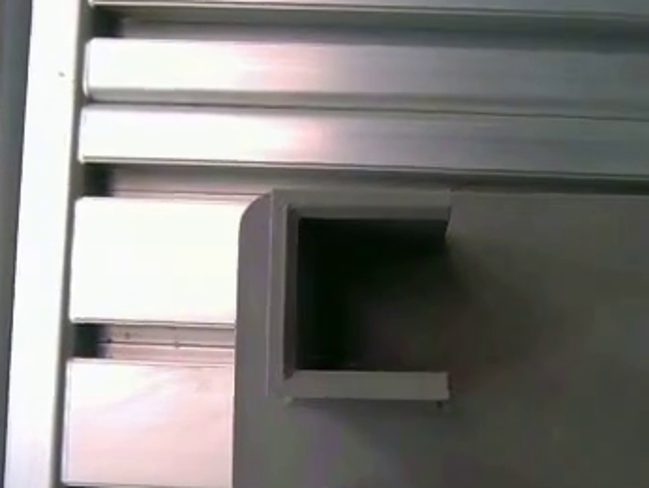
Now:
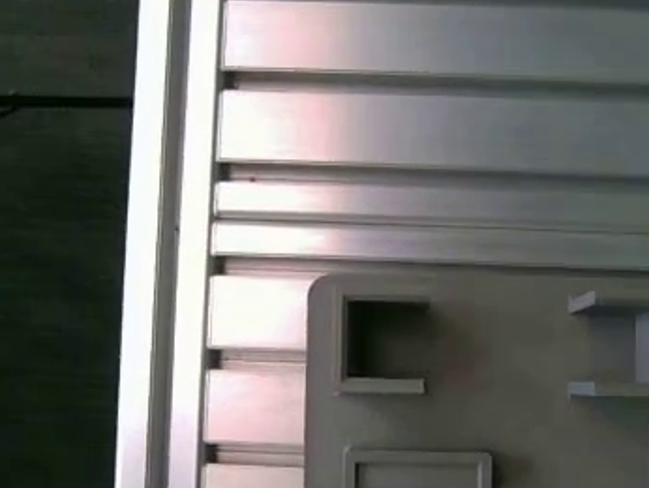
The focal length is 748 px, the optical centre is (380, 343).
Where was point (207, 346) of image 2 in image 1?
[70, 318]
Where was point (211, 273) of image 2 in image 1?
[77, 192]
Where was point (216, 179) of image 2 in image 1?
[88, 34]
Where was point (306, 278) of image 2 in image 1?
[239, 200]
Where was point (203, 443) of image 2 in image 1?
[61, 486]
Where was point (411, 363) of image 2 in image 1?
[419, 347]
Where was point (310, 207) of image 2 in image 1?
[248, 81]
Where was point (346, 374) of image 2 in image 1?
[301, 361]
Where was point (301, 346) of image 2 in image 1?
[229, 318]
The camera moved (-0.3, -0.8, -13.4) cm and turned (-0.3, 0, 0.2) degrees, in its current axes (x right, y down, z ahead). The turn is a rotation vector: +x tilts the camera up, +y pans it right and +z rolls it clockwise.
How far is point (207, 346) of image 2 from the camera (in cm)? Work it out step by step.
Match in image 1: (70, 318)
Lens distortion: small
Corrected for the turn = (70, 318) rotated by (0.3, 0, -0.2) degrees = (70, 315)
Disparity in x = 70 - 207 = -137 px
Pixels from centre = 70 - 380 = -310 px
Depth = (focal length × move right - pixels from centre × move ahead) / disparity = (748 × (-0.3) - (-310) × (-13.4)) / (-137) = (-224.4 - 4154) / (-137) = -4378.4 / (-137) = 32.0 cm
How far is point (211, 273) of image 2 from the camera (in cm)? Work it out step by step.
Match in image 1: (77, 192)
Lens distortion: small
Corrected for the turn = (77, 192) rotated by (0.3, 0, -0.2) degrees = (76, 189)
Disparity in x = 76 - 211 = -135 px
Pixels from centre = 76 - 380 = -304 px
Depth = (focal length × move right - pixels from centre × move ahead) / disparity = (748 × (-0.3) - (-304) × (-13.4)) / (-135) = (-224.4 - 4073.6) / (-135) = -4298 / (-135) = 31.8 cm
